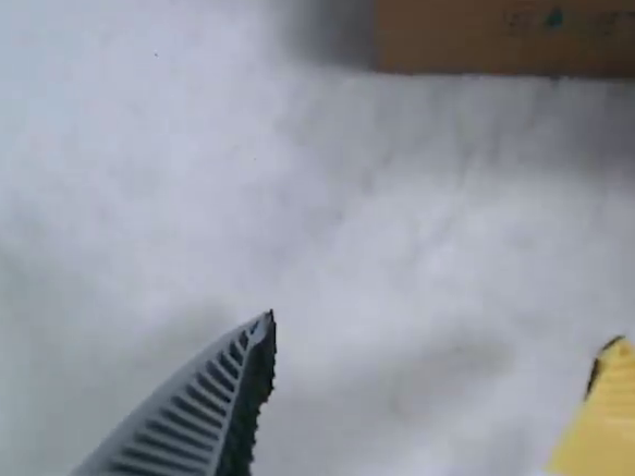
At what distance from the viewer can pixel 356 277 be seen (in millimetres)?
160

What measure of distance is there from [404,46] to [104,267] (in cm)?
12.7

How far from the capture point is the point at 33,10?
0.677ft

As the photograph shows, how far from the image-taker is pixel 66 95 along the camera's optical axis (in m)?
0.19

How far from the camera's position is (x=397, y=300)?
0.514 ft

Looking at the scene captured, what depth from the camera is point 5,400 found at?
159 millimetres

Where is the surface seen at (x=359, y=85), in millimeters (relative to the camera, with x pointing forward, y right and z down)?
(180, 15, -56)

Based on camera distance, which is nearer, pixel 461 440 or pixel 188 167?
pixel 461 440

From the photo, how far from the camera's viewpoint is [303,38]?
0.618ft

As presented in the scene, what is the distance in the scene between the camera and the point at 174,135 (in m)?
0.18

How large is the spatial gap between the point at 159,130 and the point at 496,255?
0.418 feet

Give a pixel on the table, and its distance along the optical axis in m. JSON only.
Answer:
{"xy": [124, 141], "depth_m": 0.183}

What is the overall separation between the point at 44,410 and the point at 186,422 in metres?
0.10

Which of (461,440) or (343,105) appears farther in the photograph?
(343,105)

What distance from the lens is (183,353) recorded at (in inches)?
6.24

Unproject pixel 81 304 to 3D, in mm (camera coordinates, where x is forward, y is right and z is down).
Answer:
(167, -81, 23)

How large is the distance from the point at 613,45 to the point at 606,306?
0.264ft
